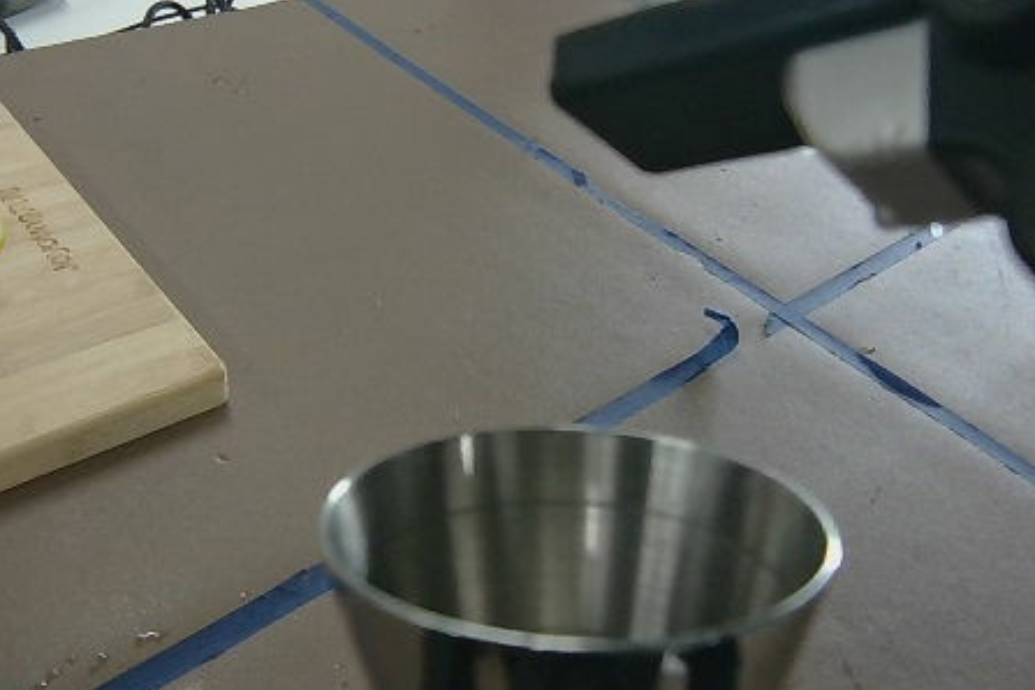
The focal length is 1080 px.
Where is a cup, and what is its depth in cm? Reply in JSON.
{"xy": [577, 603], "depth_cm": 15.4}
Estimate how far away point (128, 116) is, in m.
0.57
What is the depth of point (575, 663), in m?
0.10
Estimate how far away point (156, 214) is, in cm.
49.9
